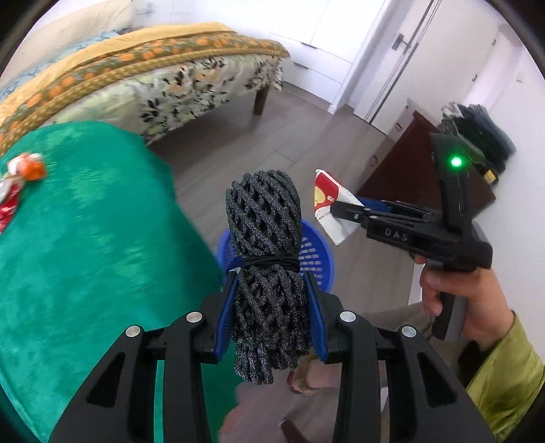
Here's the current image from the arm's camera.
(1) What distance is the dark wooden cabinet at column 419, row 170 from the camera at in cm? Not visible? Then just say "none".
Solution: Approx. 64.2 centimeters
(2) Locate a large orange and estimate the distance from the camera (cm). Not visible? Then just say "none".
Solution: none
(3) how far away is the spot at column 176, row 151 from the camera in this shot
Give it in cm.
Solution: Approx. 84.9 centimeters
